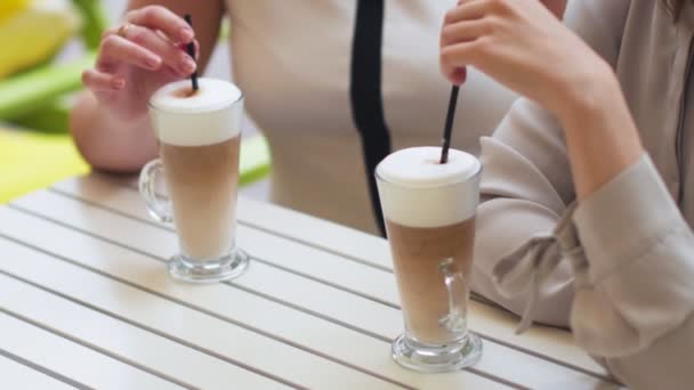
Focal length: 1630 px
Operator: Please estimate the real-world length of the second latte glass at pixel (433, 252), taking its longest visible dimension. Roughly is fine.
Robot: 16 cm
